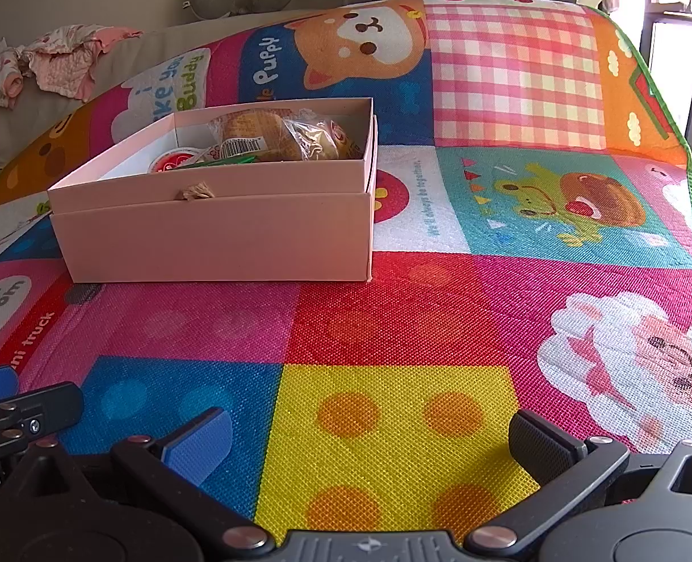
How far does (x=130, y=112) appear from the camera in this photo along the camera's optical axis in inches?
16.78

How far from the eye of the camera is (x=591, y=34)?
14.72 inches

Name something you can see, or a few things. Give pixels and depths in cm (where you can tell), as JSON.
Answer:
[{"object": "red-lidded cup", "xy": [174, 160]}, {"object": "pink cardboard box", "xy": [217, 237], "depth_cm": 22.1}, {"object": "colourful play mat", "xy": [421, 299], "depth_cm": 22.2}]

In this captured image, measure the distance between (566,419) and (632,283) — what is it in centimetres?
13.9

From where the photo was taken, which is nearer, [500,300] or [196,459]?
[196,459]

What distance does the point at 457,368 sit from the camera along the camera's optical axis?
0.180 metres

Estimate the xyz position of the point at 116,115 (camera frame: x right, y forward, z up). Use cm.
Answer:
(-27.5, 42.8, 20.2)

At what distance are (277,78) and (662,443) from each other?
0.441m

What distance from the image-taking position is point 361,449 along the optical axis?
0.482 ft

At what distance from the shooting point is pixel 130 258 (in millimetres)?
231

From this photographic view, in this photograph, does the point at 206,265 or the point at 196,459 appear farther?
the point at 206,265

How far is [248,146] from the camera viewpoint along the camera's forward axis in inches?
11.77

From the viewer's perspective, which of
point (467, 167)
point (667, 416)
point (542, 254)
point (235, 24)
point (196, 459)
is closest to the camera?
point (196, 459)

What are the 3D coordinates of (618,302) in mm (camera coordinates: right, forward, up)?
(161, 216, -10)

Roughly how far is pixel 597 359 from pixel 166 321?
0.221 m

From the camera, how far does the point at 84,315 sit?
21.8 centimetres

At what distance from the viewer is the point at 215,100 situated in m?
0.415

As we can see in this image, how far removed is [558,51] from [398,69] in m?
0.184
